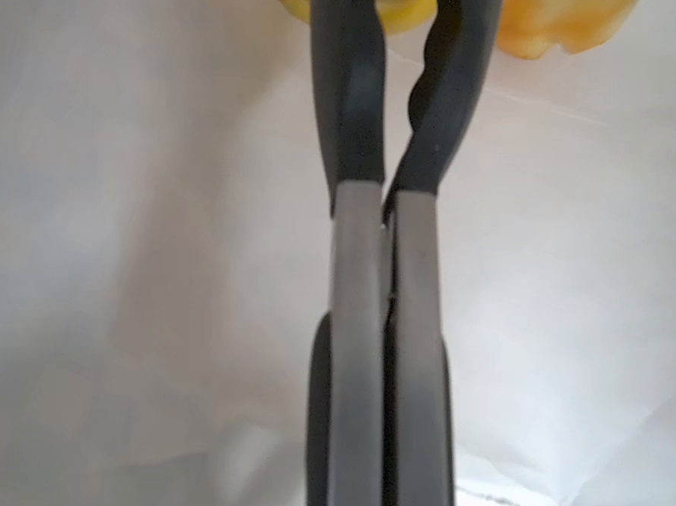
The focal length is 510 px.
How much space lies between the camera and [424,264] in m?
0.076

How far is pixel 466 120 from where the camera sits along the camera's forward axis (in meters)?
0.091

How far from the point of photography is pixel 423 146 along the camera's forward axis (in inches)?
3.41

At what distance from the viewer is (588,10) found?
0.184 meters

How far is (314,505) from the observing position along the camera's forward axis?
0.065 meters

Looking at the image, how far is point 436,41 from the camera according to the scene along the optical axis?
0.322 ft

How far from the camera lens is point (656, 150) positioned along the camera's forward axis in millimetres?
205

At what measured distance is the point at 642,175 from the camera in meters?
0.202

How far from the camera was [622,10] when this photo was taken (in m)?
0.186
